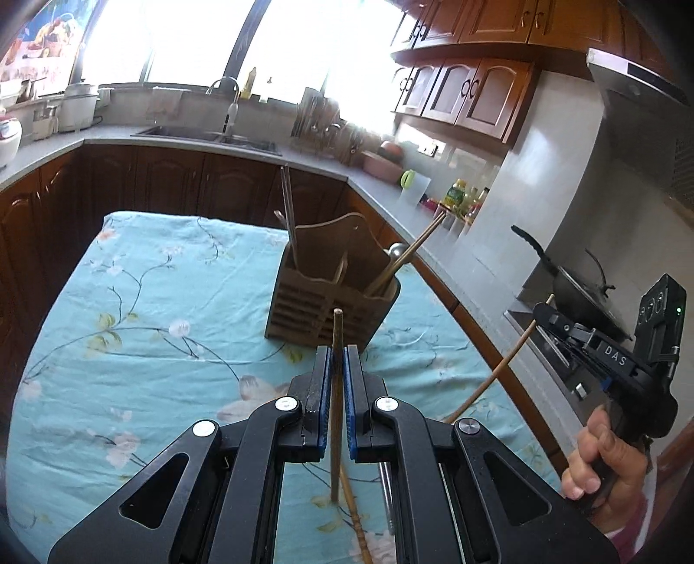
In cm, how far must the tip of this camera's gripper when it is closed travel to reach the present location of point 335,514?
20.4

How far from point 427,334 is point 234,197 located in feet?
3.601

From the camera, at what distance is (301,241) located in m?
0.343

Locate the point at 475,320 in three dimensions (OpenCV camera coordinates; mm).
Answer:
(332, 84, 568)

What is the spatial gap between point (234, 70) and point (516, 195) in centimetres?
180.0

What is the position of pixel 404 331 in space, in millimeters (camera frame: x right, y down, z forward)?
(129, 86, 483)

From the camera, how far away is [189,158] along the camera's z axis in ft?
3.272

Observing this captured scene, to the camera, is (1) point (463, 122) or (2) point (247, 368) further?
(1) point (463, 122)

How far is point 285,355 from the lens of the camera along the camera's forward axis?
34.9cm

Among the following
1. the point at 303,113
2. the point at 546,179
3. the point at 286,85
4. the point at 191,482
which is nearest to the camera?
the point at 191,482

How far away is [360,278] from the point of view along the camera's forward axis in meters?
0.367

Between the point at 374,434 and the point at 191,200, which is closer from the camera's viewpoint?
the point at 374,434

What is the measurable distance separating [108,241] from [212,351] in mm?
329

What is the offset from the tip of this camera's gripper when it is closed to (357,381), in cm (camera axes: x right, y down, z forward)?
(0.8, -0.1, -4.1)

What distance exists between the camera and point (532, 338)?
513 millimetres

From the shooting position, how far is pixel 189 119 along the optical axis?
4.123 ft

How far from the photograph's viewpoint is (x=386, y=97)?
4.908 ft

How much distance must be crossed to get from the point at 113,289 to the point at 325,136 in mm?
1483

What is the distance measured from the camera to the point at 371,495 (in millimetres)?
221

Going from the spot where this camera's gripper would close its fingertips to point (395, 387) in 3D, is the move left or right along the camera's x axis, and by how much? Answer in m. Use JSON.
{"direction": "right", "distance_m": 0.090}

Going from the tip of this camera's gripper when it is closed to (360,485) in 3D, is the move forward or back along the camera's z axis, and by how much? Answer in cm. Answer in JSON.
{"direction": "forward", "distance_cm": 9.9}

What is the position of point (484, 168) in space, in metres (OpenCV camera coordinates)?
(0.766, -0.596, 1.122)

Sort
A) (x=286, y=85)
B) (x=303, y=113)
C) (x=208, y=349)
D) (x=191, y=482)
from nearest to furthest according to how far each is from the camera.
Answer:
(x=191, y=482)
(x=208, y=349)
(x=303, y=113)
(x=286, y=85)

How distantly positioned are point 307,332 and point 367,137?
5.332 feet

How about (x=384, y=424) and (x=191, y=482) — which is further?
(x=384, y=424)

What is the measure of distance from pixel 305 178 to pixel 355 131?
1.928ft

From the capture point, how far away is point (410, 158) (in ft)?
5.554
